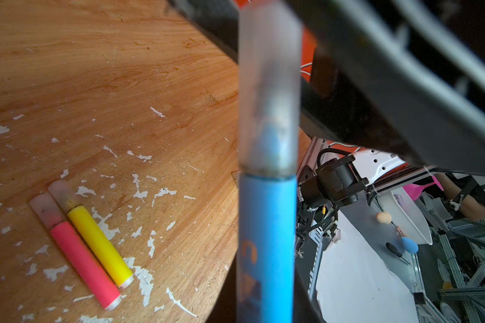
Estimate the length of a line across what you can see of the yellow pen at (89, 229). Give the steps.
Actual size ~ 13.4 cm
Edges: (55, 182), (129, 284)
Apparent size = sqrt((129 - 55)**2 + (284 - 182)**2) = 126 px
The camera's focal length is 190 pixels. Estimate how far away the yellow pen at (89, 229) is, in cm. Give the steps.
Depth = focal length * actual size / apparent size = 190 * 13.4 / 126 = 20.2 cm
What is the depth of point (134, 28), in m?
0.41
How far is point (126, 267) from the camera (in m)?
0.21
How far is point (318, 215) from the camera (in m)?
0.47
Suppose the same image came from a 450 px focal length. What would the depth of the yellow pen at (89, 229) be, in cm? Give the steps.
Depth = focal length * actual size / apparent size = 450 * 13.4 / 126 = 47.9 cm
